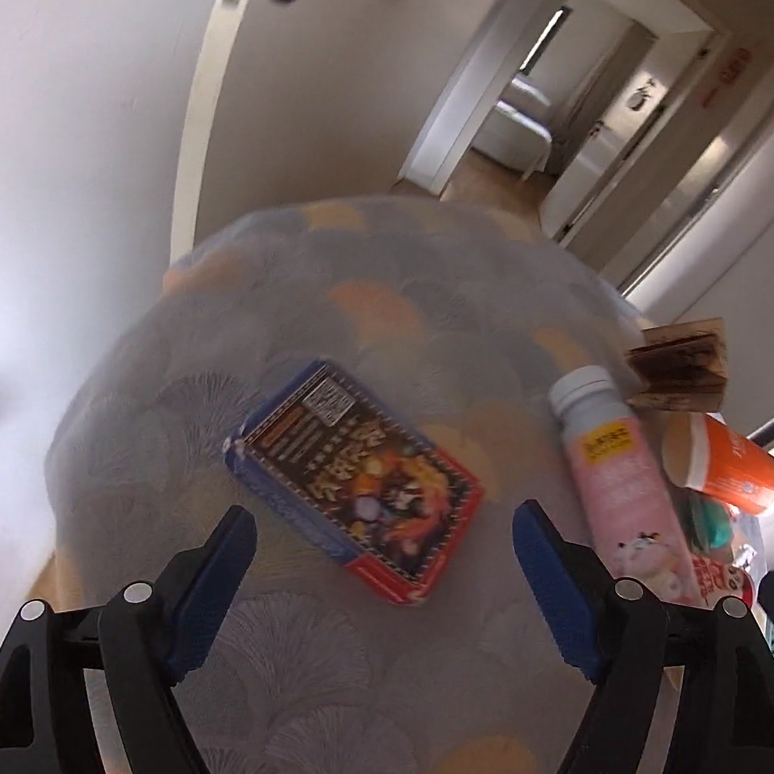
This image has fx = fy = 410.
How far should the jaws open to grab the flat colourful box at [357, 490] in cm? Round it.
6

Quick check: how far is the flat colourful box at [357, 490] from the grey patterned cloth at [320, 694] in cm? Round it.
8

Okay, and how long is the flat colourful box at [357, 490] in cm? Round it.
9

